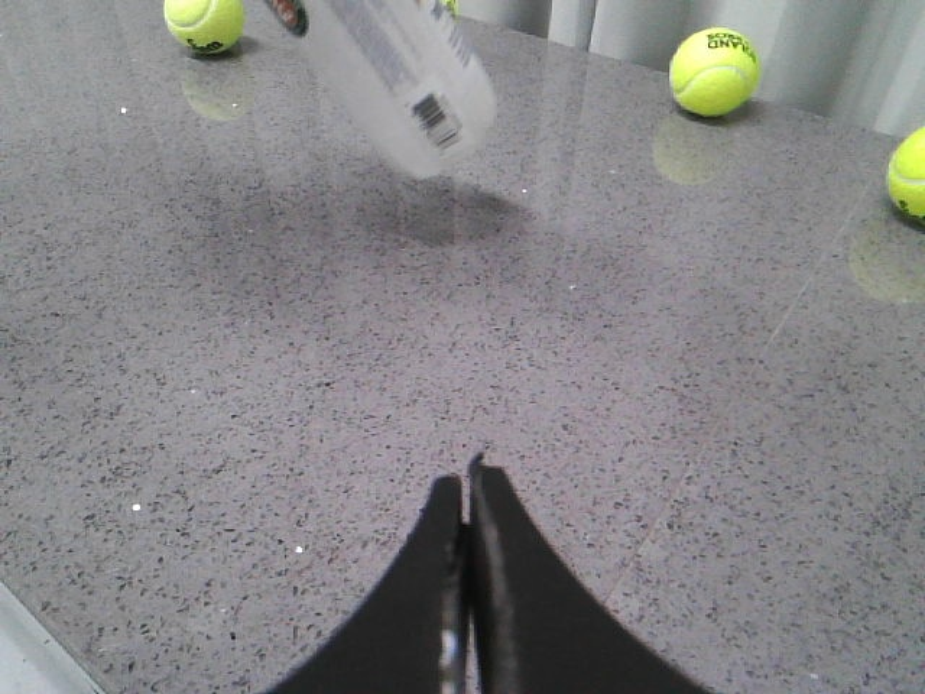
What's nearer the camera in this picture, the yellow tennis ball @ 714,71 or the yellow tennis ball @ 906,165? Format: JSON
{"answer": "yellow tennis ball @ 906,165"}
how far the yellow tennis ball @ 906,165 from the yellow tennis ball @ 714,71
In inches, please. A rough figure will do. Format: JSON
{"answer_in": 6}
